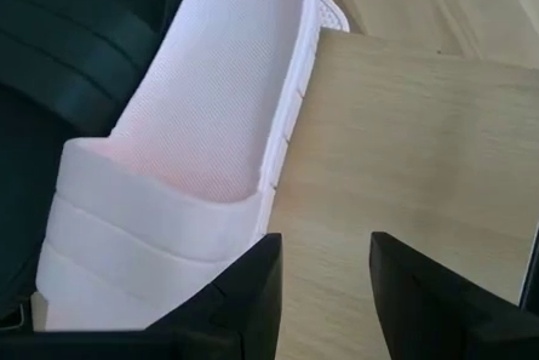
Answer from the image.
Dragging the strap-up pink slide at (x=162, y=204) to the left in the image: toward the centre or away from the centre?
away from the centre
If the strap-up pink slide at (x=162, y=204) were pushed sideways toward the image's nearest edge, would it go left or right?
left
